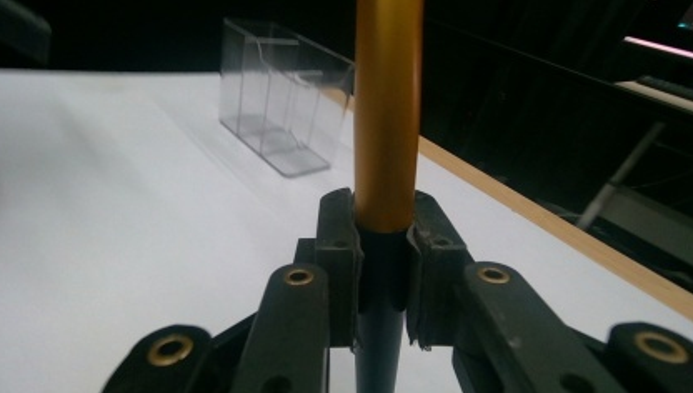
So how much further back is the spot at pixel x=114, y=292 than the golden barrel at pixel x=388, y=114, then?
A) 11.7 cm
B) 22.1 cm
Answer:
A
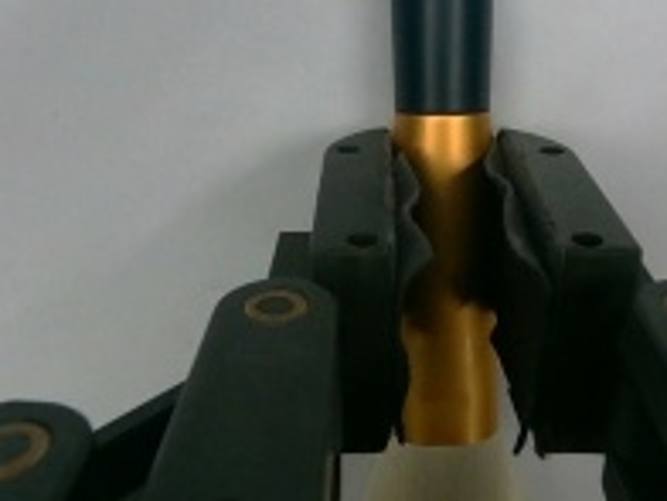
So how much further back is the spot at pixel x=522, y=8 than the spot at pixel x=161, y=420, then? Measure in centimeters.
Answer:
2.4 cm
